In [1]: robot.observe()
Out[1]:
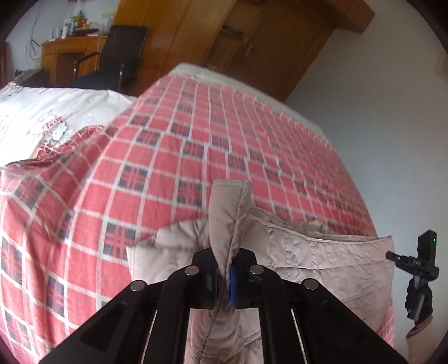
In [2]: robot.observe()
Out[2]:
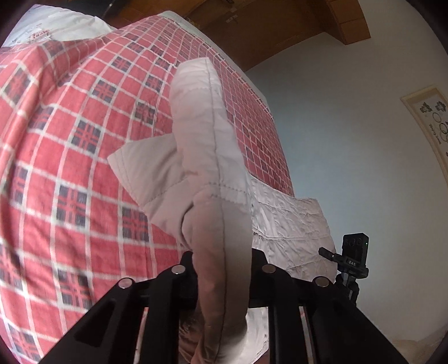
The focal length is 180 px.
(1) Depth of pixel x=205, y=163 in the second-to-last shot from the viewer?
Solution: Maybe 33.0cm.
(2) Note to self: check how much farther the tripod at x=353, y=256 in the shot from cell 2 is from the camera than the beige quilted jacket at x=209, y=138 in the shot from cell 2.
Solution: Looks like 25.4cm.
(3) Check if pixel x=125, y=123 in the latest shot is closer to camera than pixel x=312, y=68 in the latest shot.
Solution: yes
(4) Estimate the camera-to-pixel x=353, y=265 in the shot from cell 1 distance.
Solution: Roughly 28.9cm from the viewpoint.
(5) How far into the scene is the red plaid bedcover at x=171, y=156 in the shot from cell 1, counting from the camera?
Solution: That's 30.7cm.
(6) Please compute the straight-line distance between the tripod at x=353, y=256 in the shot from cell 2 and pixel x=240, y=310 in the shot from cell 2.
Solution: I'd say 44.7cm.
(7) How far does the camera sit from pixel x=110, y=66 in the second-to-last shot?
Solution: Somewhere near 116.9cm.
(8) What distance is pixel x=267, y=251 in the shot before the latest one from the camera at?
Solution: The depth is 23.7cm.
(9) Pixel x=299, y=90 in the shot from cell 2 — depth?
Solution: Estimated at 158.7cm.
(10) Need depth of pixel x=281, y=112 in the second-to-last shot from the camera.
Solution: 74.5cm or so.
